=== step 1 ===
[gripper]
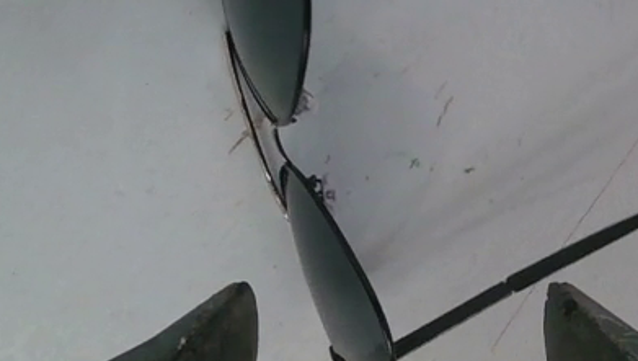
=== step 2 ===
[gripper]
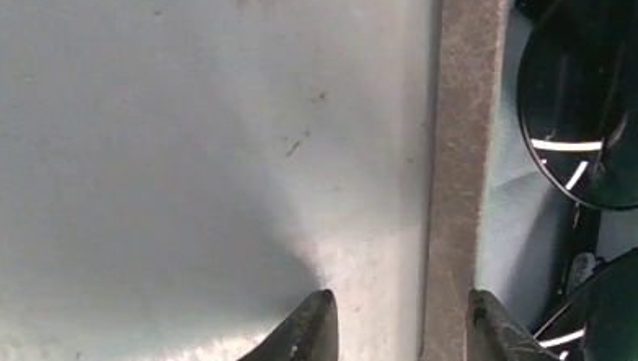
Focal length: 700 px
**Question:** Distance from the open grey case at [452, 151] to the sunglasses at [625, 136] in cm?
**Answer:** 3.9 cm.

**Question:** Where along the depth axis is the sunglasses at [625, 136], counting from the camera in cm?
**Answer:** 14.3 cm.

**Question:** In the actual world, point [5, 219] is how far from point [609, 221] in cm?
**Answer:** 12.4 cm.

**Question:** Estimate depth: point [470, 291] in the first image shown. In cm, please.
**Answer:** 23.2 cm.

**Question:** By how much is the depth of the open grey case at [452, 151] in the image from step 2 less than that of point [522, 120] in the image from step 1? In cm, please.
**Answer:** 7.8 cm.

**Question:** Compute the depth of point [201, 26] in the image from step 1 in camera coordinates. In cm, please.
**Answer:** 18.9 cm.

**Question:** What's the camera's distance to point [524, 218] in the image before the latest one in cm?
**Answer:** 22.9 cm.

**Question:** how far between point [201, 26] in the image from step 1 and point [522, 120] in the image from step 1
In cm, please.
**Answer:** 10.1 cm.

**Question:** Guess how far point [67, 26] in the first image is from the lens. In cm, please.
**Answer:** 18.3 cm.

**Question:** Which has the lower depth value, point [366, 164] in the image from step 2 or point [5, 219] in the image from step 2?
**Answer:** Point [5, 219] in the image from step 2.

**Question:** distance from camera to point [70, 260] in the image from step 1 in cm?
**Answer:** 20.1 cm.

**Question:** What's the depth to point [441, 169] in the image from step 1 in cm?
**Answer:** 21.7 cm.

